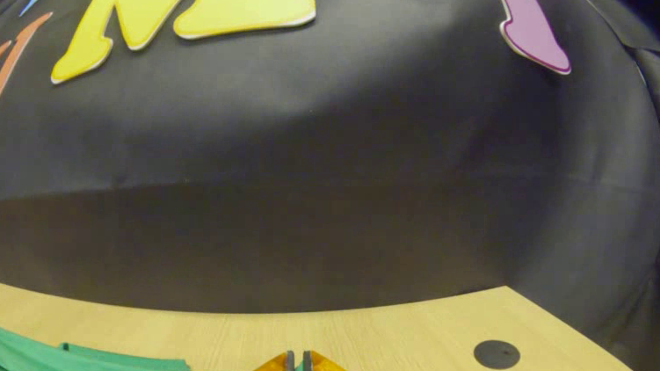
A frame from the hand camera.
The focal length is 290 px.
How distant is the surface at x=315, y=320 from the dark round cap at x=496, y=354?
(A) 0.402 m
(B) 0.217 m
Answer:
B
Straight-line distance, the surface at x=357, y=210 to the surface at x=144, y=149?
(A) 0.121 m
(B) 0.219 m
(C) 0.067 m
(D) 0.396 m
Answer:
B
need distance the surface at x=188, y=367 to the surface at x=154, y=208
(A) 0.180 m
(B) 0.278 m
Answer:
A
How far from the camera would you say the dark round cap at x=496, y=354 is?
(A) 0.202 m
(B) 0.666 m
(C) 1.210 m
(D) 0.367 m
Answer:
A
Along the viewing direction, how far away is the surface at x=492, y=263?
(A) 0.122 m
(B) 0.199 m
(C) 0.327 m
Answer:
C
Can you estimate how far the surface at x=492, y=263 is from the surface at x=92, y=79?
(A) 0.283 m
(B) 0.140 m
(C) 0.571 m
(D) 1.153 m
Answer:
C
